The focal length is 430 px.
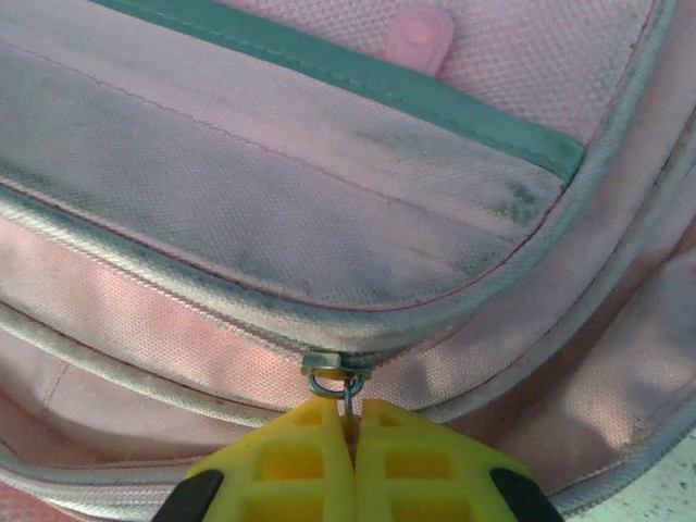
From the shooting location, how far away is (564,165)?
9.2 centimetres

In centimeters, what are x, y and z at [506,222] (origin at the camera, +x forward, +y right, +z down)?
(8.9, 3.3, -0.9)

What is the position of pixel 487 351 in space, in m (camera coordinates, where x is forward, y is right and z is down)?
(0.102, 0.033, 0.021)

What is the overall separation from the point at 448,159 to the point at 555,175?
0.02 meters

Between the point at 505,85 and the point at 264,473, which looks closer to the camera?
the point at 264,473

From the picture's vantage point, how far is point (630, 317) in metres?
0.10

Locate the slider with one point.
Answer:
(332, 367)

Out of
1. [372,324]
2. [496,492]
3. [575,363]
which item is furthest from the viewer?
[575,363]

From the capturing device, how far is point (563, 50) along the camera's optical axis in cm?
9.3

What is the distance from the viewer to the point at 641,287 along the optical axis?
10.4cm

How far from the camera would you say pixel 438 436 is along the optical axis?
72 millimetres

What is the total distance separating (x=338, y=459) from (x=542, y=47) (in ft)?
0.31

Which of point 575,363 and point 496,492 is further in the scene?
point 575,363

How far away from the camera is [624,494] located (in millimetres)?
149

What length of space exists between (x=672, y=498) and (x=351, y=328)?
145 mm

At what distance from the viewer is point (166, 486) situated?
0.11 metres

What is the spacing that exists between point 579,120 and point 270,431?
0.09m

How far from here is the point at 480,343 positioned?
10.2 cm
